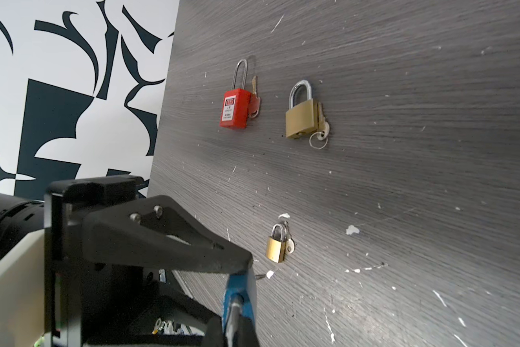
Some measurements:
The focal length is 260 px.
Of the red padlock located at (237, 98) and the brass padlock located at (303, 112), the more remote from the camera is the red padlock.
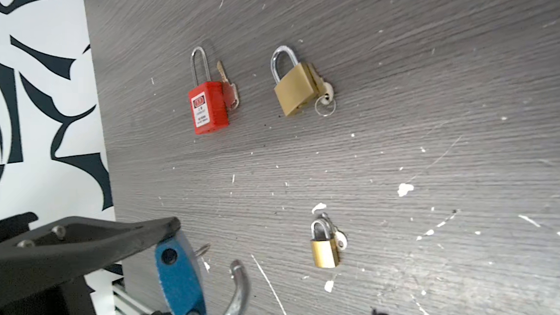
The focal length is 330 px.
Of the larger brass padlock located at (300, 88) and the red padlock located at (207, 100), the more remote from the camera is the red padlock.
